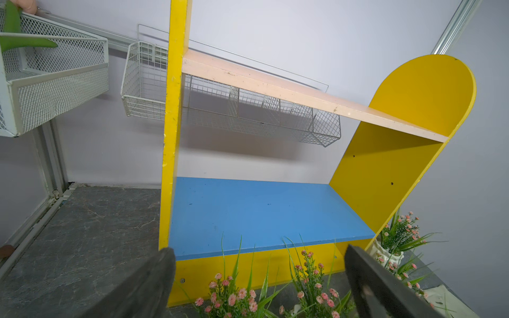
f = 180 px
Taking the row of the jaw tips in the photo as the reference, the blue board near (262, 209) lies above it.
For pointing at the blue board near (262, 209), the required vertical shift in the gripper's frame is down.
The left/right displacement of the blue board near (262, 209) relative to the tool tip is 0.5 inches to the right.
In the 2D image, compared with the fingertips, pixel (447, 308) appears lower.
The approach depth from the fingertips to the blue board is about 10.5 inches.
